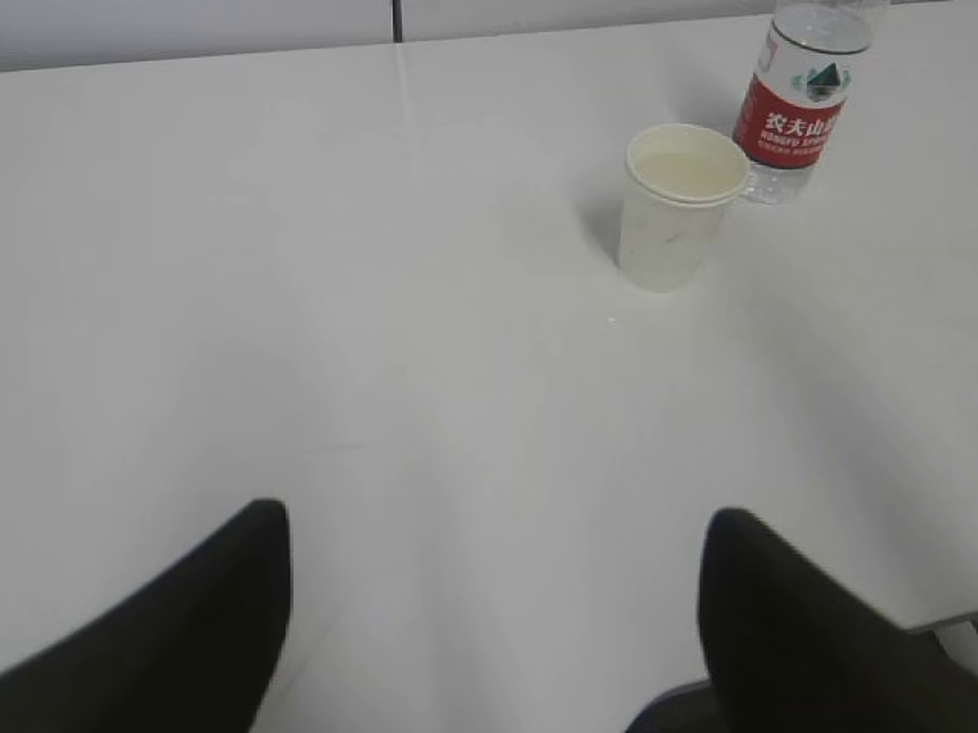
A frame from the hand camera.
**From the fingertips, how far forward (along the gripper axis) is the cup?**
0.319 metres forward.

**Which direction, left or right, aligns the end effector with the cup?**
I'm going with right.

